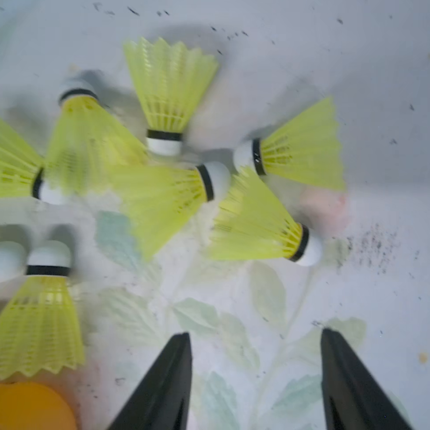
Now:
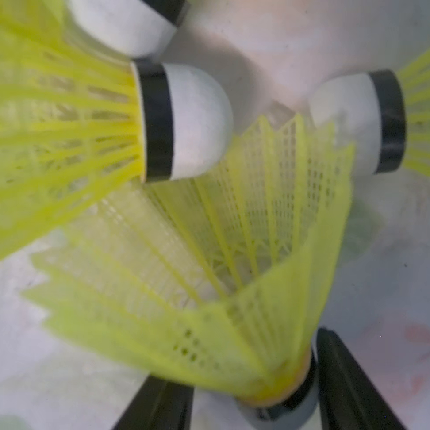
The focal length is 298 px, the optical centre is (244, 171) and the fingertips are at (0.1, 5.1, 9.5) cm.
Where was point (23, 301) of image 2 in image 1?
[170, 251]
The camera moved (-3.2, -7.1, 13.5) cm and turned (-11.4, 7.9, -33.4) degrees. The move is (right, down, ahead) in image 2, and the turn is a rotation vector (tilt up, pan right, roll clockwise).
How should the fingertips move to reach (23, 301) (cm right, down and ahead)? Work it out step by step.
In image 1: (170, 251)
Lens distortion: small
Without the rotation = (170, 251) rotated by (11.4, -7.9, 33.4) degrees = (112, 128)
Parallax in y = 128 − 301 = -173 px
Pixels from centre = 128 − 171 = -43 px
Depth = (focal length × move down − pixels from centre × move ahead) / parallax = (298 × (-7.1) − (-43) × 13.5) / (-173) = (-2115.8 − (-580.5)) / (-173) = -1535.3 / (-173) = 8.9 cm
Right of the camera ≈ -6.6 cm
Down from the camera ≈ 3.6 cm
Offset = (right, down, depth) − fingertips = (-6.6, 3.6, 8.9) − (0.1, 5.1, 9.5) = (-6.7, -1.5, -0.6) cm
Between the fingers? no
